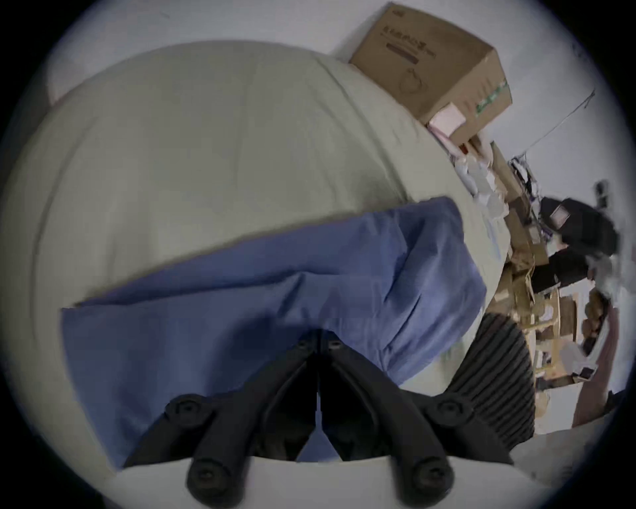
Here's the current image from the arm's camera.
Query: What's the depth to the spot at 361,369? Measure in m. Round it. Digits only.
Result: 0.07
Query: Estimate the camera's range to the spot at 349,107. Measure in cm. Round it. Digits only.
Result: 29
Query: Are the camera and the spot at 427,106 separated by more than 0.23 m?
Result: Yes.
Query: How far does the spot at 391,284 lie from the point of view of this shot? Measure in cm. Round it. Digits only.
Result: 16
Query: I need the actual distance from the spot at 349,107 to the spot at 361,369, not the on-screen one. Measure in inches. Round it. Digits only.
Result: 16
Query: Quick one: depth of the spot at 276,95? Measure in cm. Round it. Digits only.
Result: 22
